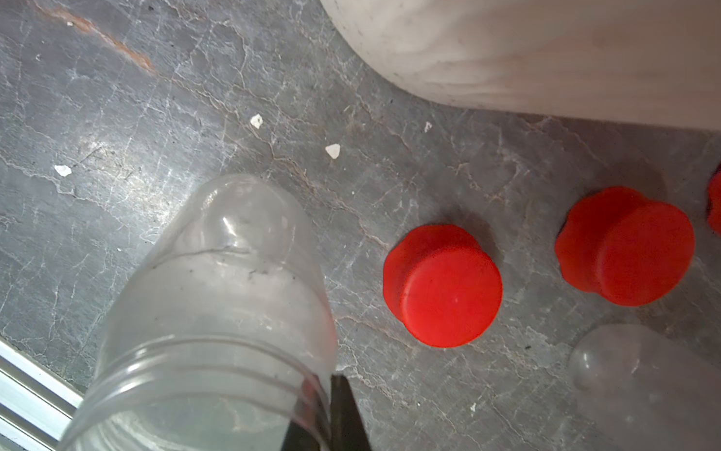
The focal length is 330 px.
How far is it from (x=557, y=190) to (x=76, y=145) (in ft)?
0.993

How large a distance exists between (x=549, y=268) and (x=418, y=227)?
4.08 inches

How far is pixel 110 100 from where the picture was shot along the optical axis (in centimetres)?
16.6

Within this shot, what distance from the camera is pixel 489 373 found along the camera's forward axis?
270 millimetres

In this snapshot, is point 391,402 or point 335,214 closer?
point 335,214

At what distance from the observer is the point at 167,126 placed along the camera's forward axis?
0.577 feet

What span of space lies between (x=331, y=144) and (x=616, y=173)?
19.3 cm

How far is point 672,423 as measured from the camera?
320 mm

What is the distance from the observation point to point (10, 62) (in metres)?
0.151

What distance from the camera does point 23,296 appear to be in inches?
7.27

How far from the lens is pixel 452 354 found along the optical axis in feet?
0.849

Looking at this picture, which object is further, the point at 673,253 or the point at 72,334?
the point at 673,253

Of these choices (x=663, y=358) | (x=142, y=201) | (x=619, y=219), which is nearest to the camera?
(x=142, y=201)

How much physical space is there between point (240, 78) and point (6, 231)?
167 millimetres

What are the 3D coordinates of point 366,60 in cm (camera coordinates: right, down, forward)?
(0.2, -8.5, 17.9)

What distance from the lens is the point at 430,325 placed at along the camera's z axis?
0.692 ft

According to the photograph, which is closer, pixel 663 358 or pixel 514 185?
pixel 514 185

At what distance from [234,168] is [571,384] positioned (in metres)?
0.300

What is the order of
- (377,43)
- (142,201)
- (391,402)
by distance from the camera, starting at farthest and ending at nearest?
1. (391,402)
2. (142,201)
3. (377,43)

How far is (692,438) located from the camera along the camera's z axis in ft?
1.081

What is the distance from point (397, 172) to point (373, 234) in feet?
0.133

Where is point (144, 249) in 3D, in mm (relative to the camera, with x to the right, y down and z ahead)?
(-137, 14, 192)

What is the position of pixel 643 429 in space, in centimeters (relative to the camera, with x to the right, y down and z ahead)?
(23.7, 16.1, 31.6)
